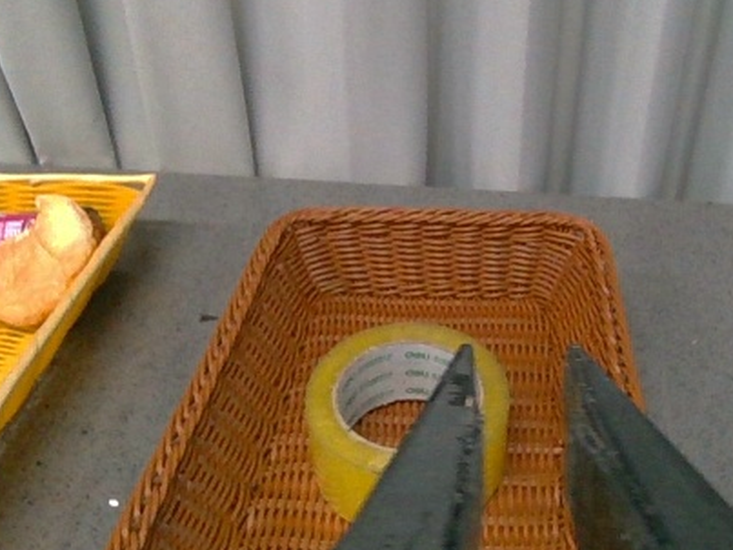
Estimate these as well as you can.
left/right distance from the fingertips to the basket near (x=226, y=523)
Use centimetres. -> left by 11.9 centimeters
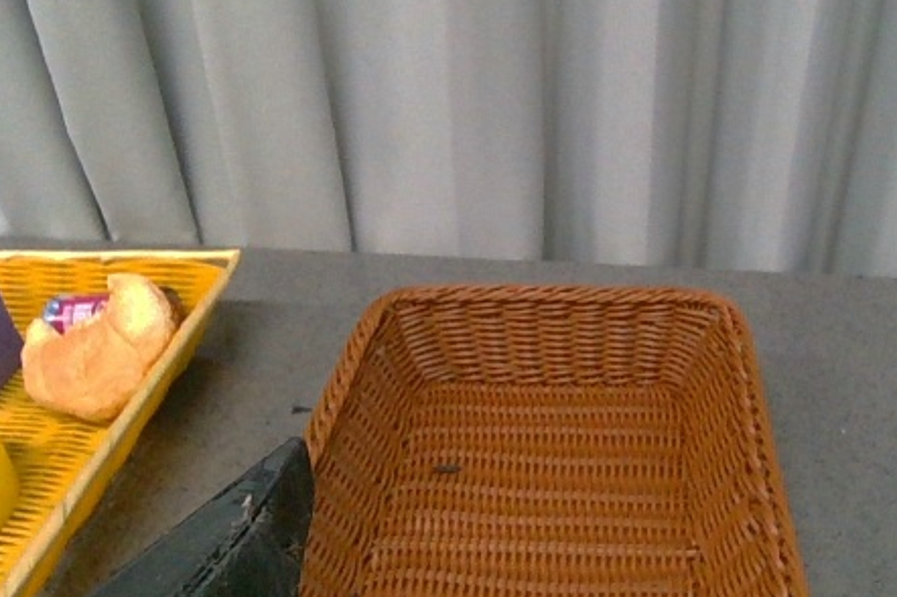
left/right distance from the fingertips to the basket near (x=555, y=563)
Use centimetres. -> left by 1.3 centimeters
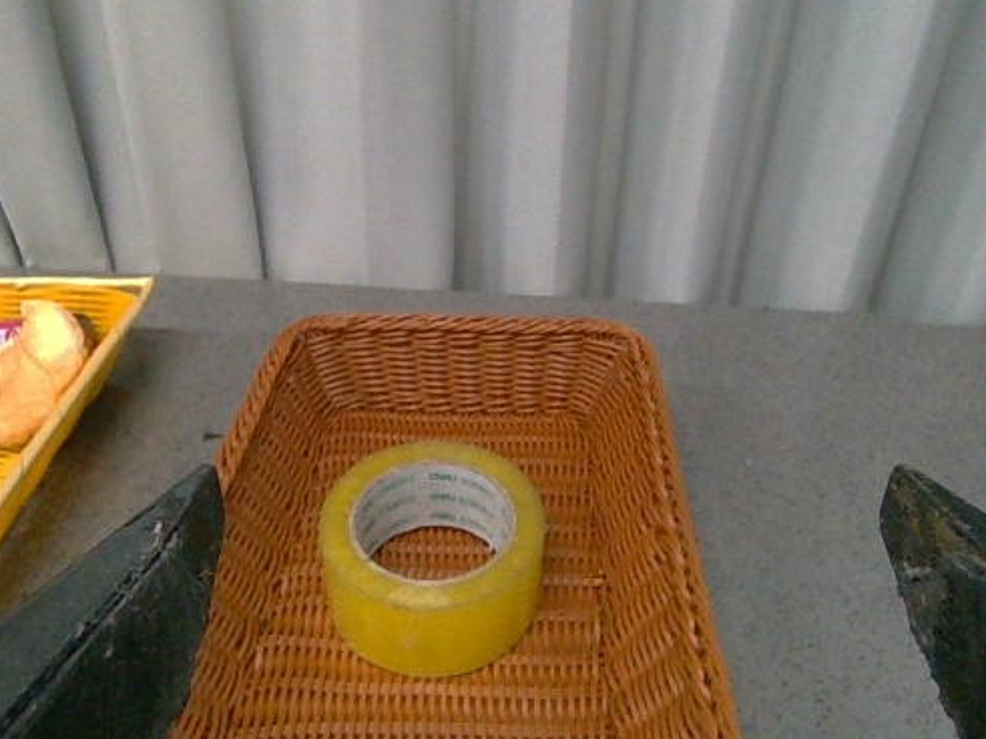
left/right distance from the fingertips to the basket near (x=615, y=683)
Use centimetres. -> right by 5.8 centimeters
